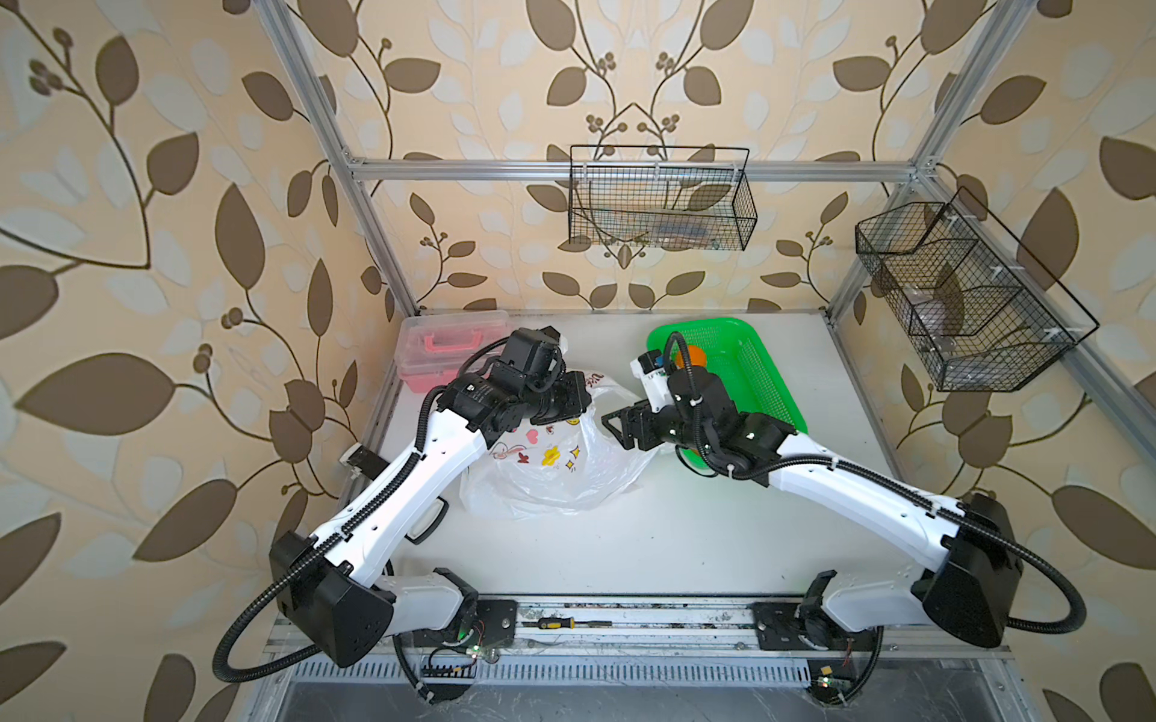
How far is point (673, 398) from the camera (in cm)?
57.8
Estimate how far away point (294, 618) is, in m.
0.427
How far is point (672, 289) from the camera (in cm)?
121.5
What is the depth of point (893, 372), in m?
1.015
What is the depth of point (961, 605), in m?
0.418
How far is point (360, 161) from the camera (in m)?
0.928
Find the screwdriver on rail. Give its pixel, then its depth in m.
(548, 623), 0.745 m
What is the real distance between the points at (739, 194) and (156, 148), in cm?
95.8
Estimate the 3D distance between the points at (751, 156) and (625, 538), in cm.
80.8
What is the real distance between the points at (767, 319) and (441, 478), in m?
1.019
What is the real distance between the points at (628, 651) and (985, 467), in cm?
70.2
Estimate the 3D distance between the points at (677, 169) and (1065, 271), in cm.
64.6
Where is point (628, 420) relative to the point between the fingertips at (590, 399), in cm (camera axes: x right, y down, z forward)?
5.7, 2.5, -8.3
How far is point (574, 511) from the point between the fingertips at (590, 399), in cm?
20.4
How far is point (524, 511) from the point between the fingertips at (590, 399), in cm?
23.6
